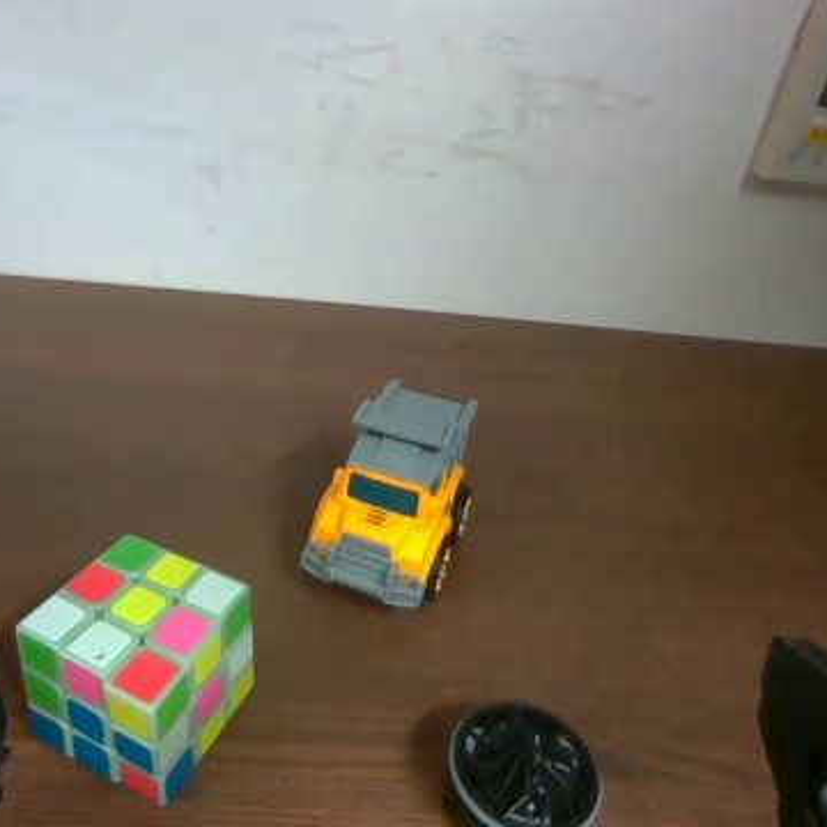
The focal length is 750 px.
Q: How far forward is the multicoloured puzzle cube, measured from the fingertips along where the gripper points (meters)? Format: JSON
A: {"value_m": 0.113}
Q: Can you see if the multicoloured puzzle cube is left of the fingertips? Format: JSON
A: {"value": true}
